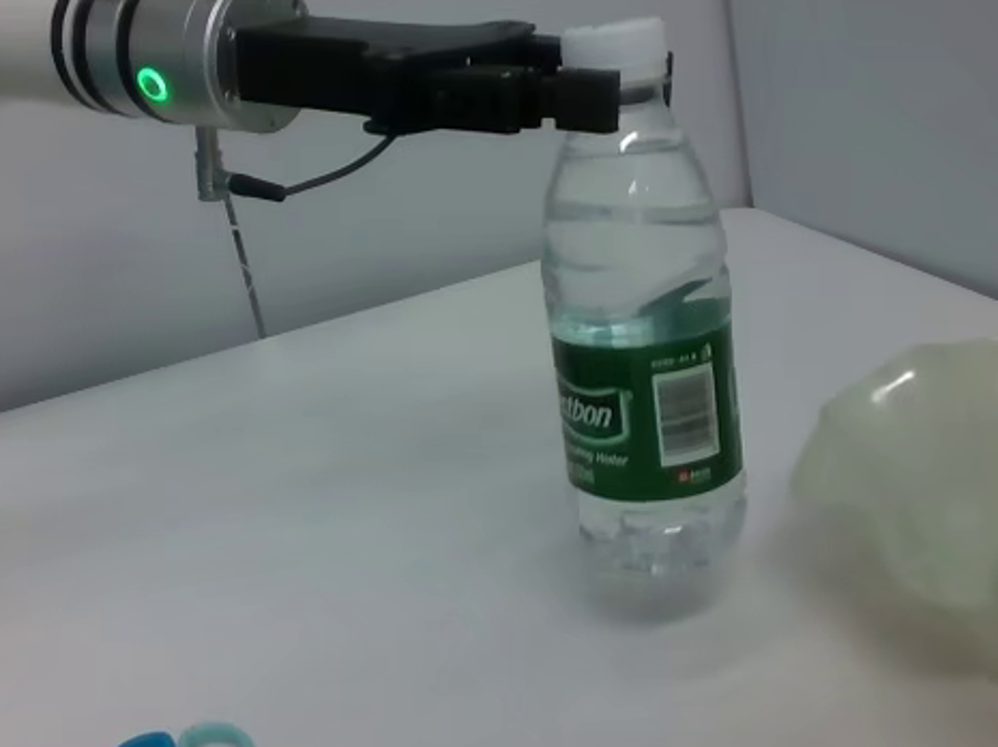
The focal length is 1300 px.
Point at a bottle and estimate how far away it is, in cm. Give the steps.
Position in the image: (638, 284)
Edges: (552, 329), (731, 308)
Size in the image = sqrt((731 - 552)^2 + (329 - 308)^2) = 180 px
True size: about 6.0 cm
Depth = focal length * true size / size in the image = 1300 * 6.0 / 180 = 43.3 cm
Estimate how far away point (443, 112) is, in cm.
40.4
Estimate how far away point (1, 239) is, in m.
0.800
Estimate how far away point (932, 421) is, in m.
0.505
